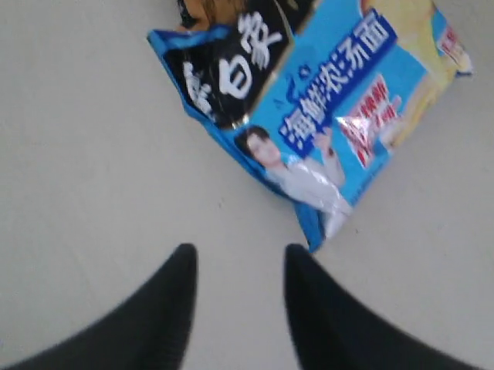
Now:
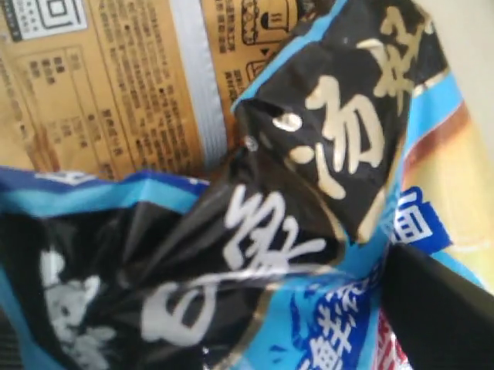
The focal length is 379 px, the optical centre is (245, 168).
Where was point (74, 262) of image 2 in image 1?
on the gripper
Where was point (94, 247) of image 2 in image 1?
on the gripper
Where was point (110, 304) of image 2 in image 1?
on the gripper
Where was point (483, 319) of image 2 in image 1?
on the gripper
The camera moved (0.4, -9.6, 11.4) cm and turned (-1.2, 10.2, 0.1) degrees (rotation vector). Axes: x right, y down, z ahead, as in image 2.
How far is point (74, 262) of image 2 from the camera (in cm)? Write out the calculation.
In image 1: it moves with the camera, so can't triangulate
Depth ≈ 5.8 cm
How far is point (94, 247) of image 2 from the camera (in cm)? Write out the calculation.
In image 1: it moves with the camera, so can't triangulate
Depth ≈ 5.9 cm
